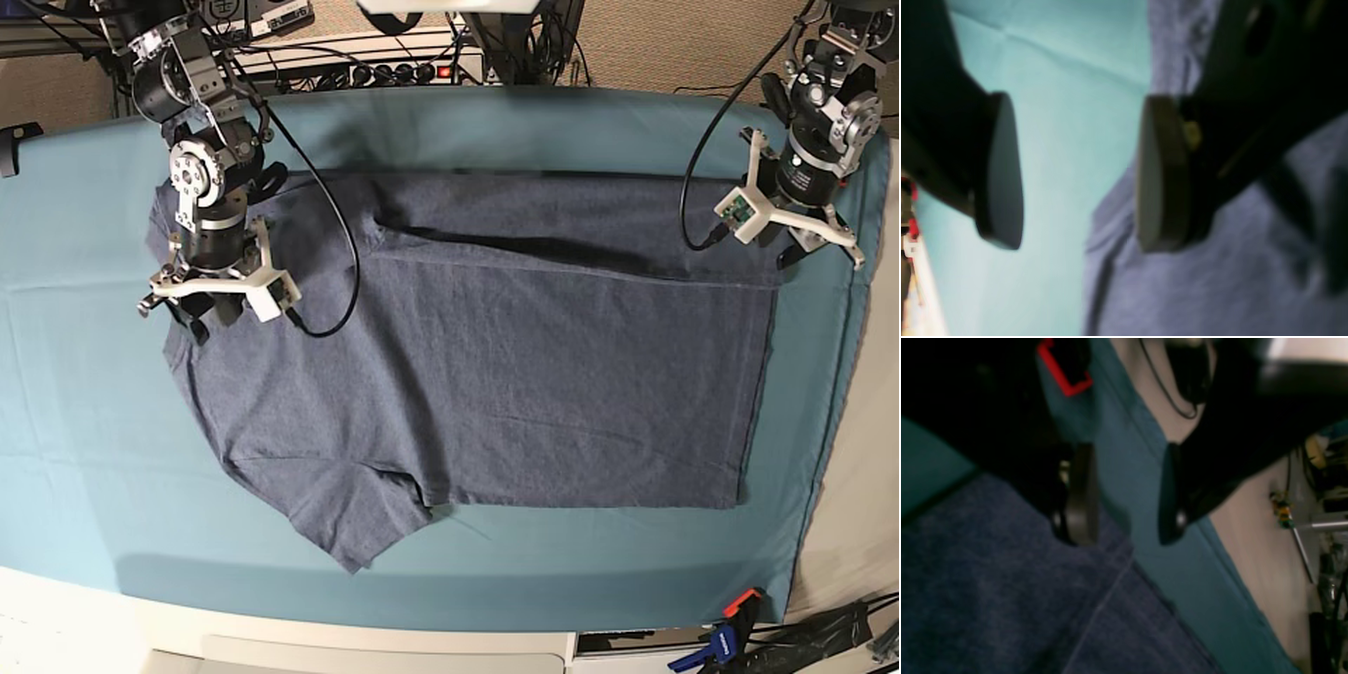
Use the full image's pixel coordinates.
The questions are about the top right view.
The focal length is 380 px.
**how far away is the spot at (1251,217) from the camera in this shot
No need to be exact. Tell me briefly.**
Around 15 centimetres.

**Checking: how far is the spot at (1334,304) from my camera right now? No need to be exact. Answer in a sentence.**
The spot at (1334,304) sits about 13 centimetres away.

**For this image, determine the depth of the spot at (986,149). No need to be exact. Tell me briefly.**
8 centimetres from the camera.

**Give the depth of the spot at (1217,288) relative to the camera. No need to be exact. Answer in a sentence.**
The camera is 16 centimetres from the spot at (1217,288).

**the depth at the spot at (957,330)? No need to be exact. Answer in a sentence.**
The depth is 53 centimetres.

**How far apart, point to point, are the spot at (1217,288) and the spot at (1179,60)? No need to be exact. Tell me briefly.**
Roughly 11 centimetres in a straight line.

